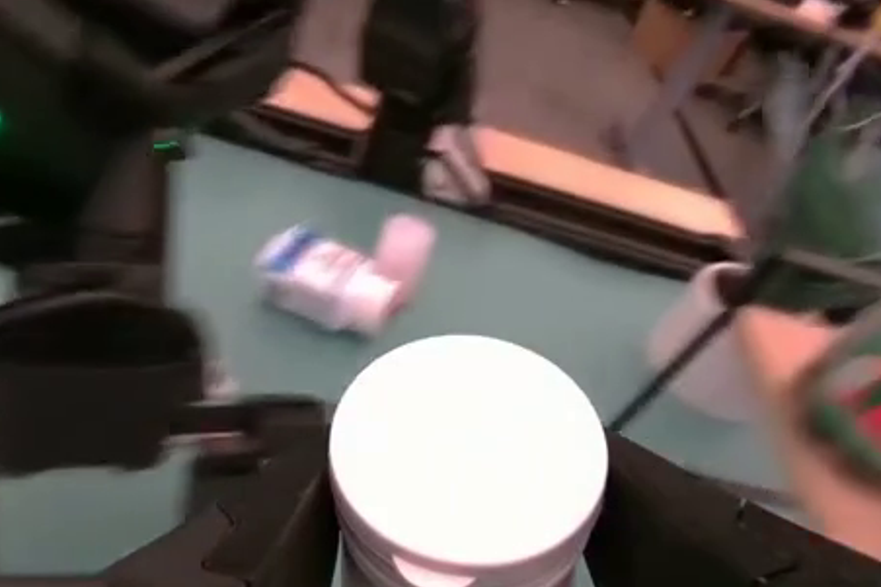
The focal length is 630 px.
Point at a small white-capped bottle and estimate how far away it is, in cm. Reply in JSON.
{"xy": [324, 283], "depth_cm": 39.1}
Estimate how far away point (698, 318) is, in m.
0.436
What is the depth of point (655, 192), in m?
0.645
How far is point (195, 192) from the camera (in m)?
0.461
